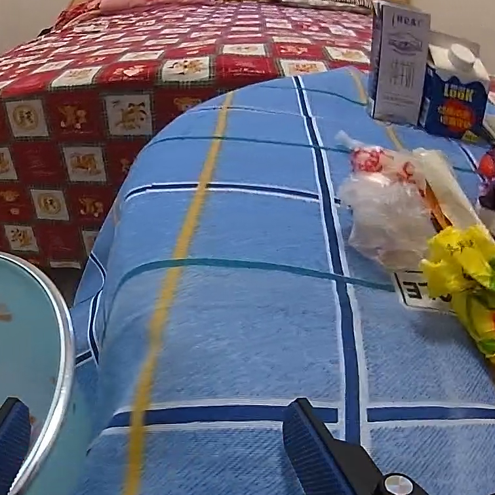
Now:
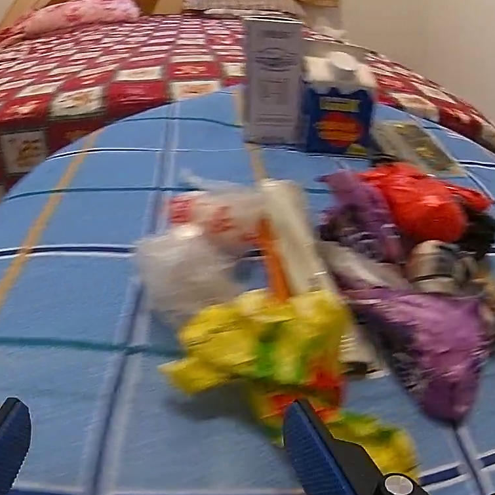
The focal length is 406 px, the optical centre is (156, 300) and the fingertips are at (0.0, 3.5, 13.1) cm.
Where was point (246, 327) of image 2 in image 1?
[482, 248]
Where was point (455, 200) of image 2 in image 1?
out of view
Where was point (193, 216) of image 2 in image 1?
[382, 166]
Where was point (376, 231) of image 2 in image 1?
out of view
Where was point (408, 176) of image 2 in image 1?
out of view
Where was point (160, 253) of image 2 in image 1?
[370, 192]
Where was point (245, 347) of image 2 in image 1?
[484, 265]
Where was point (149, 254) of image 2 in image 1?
[356, 192]
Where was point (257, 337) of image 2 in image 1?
[488, 261]
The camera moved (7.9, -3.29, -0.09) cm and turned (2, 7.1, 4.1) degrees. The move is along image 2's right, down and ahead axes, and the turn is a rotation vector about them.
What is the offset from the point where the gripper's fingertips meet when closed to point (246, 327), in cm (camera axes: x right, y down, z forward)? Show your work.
In image 1: (482, 248)
Lens distortion: too large to triangulate
Depth by eye ≈ 15.4 cm
Right of the camera = (x - centre x) × depth / focal length = (246 - 156) × 15.4 / 406 = 3.4 cm
Down from the camera = (y - centre y) × depth / focal length = (327 - 300) × 15.4 / 406 = 1.0 cm
From the fingertips = (right, down, depth) - fingertips = (3.4, 1.0, 15.4) - (0.0, 3.5, 13.1) = (3.4, -2.5, 2.3) cm
Between the fingers? no
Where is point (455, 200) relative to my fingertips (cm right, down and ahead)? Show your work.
In image 1: out of view, so can't triangulate
Depth by eye ≈ 17.4 cm
Right of the camera ≈ 16.6 cm
Down from the camera ≈ -5.5 cm
From the fingertips = (right, down, depth) - fingertips = (16.6, -5.5, 17.4) - (0.0, 3.5, 13.1) = (16.6, -9.0, 4.3) cm
Between the fingers? no
